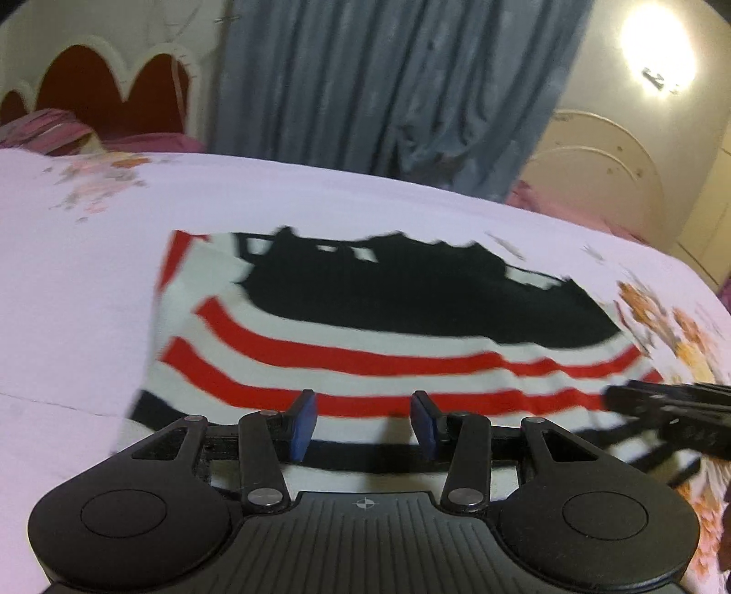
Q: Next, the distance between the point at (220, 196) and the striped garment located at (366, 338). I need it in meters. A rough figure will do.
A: 0.24 meters.
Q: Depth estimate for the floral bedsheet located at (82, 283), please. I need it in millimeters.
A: 203 millimeters.
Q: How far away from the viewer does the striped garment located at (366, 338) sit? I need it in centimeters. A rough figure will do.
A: 22 centimeters.
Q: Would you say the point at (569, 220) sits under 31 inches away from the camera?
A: No.
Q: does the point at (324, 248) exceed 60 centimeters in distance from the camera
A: No.
